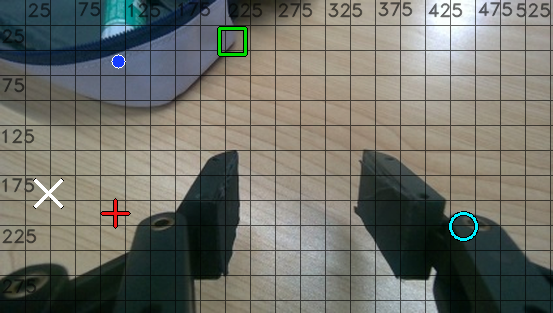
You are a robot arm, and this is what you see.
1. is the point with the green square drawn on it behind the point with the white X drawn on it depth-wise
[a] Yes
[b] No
[a]
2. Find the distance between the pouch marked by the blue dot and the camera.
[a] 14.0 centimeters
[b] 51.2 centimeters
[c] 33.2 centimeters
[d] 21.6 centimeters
[a]
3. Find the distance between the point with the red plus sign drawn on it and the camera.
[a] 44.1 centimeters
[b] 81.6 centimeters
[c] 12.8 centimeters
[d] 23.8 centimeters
[c]
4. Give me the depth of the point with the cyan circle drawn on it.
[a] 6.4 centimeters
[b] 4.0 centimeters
[a]
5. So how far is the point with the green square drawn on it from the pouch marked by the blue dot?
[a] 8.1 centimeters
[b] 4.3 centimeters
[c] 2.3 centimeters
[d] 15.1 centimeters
[a]
